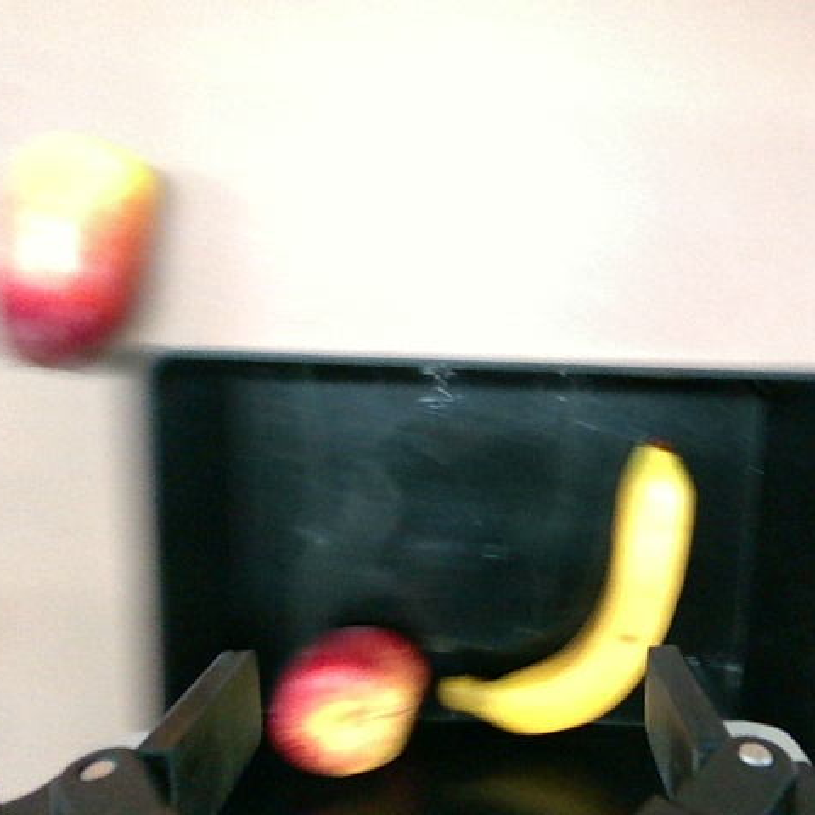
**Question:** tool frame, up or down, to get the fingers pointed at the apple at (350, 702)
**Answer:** down

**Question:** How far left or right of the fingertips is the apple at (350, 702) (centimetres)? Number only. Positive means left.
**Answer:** 6.6

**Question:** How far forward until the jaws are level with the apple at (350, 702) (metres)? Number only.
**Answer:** 0.167

